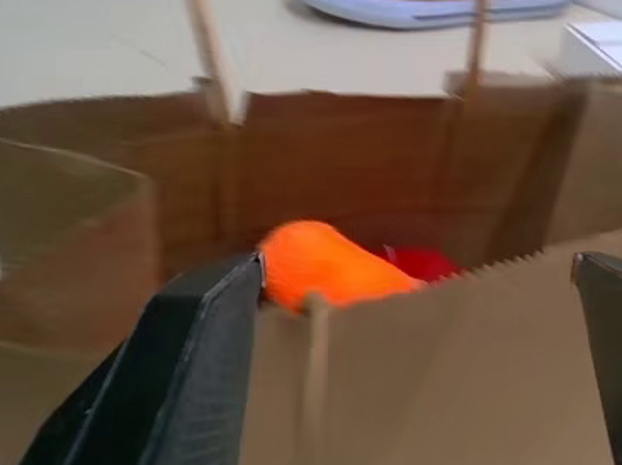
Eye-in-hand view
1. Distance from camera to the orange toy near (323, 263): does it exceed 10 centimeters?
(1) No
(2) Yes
(2) Yes
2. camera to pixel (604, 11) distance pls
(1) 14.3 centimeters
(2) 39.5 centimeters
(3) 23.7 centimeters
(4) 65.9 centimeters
(4) 65.9 centimeters
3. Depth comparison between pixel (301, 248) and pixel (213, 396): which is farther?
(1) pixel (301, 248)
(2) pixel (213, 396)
(1) pixel (301, 248)
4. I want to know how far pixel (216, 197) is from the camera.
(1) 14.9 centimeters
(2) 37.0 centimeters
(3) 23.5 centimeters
(3) 23.5 centimeters
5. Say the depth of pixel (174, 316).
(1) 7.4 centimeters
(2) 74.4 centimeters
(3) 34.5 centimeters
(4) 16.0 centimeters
(1) 7.4 centimeters
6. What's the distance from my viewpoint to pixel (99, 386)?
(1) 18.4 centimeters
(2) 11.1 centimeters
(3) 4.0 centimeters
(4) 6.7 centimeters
(4) 6.7 centimeters
